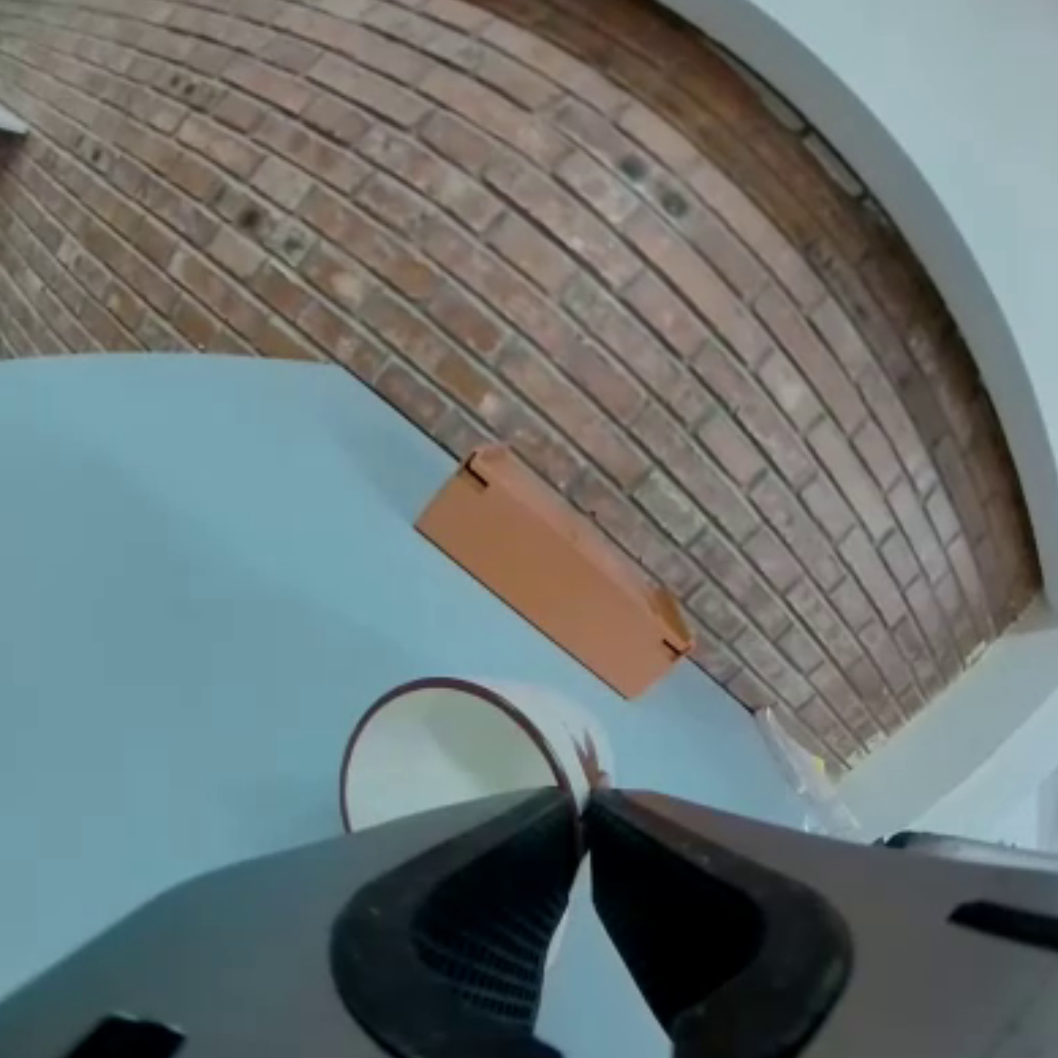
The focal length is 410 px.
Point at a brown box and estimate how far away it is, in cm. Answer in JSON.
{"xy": [496, 518], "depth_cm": 29.9}
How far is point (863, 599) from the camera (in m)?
0.61
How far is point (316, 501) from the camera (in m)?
0.24
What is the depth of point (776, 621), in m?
0.63
